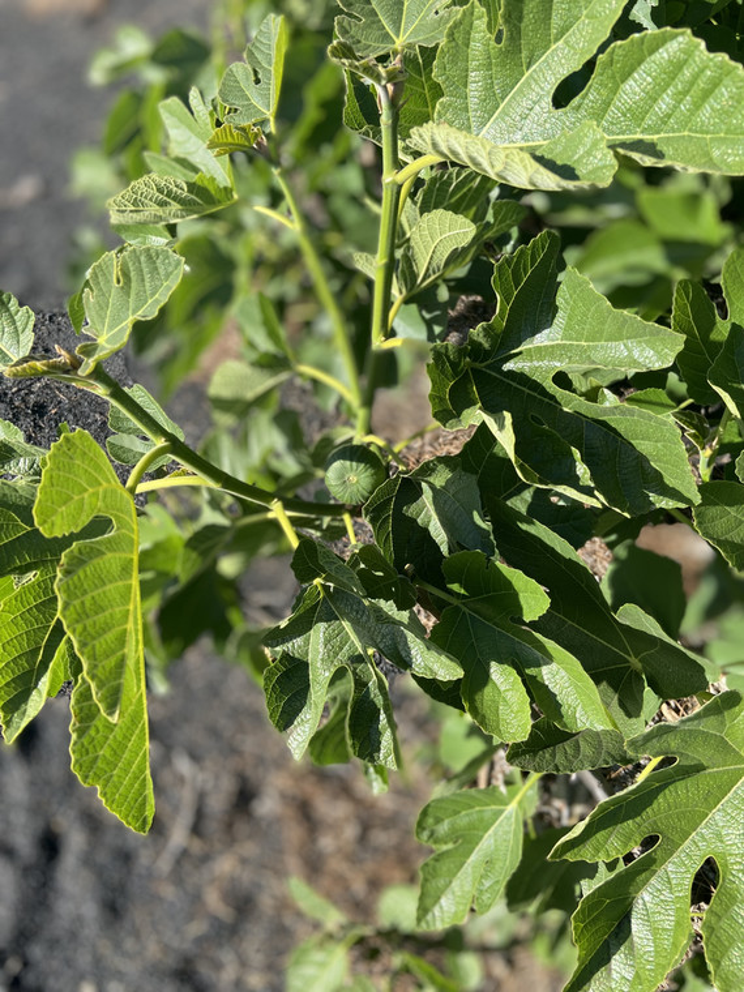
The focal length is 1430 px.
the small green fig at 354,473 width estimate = 2.5 cm.
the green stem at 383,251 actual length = 14.5 cm.
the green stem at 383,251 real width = 0.7 cm.
